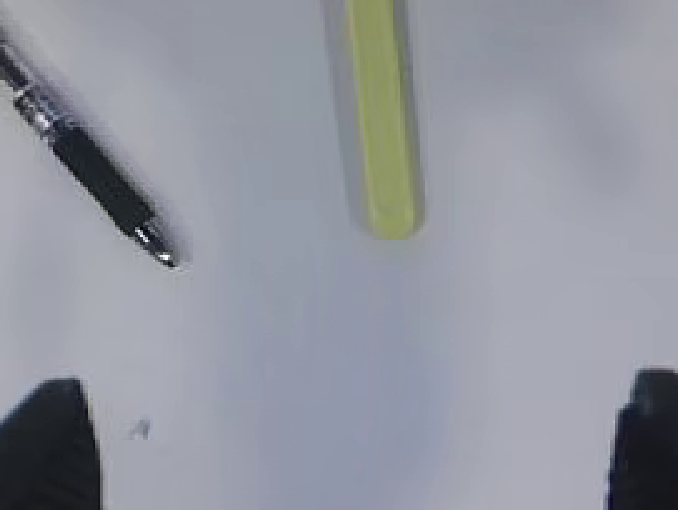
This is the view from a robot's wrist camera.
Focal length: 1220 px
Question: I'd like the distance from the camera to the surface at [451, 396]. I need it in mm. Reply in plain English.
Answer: Looks like 379 mm.

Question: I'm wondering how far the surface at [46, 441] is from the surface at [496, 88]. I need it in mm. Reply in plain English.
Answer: ~288 mm

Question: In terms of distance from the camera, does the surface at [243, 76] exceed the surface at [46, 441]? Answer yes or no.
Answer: yes

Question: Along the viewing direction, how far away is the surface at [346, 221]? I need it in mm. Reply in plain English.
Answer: Roughly 382 mm.

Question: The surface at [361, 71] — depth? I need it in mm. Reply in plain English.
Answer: That's 372 mm.

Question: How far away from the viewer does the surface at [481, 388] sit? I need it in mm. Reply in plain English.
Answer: 377 mm.

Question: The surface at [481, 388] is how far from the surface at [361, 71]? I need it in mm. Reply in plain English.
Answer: Roughly 103 mm.

